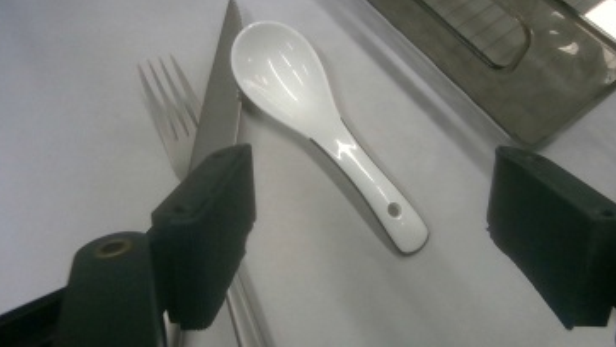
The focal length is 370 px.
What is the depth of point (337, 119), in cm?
18.1
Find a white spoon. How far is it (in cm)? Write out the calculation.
Location: (279, 75)
Opposite edges: (241, 32), (411, 204)
Size in pixels = sqrt((411 - 241)^2 + (204 - 32)^2) = 242 px
Actual size: about 11.9 cm
Distance = focal length * actual size / size in pixels = 370 * 11.9 / 242 = 18.2 cm
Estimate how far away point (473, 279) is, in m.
0.16
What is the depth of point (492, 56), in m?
0.20
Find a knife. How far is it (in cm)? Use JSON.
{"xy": [216, 133], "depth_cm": 17.6}
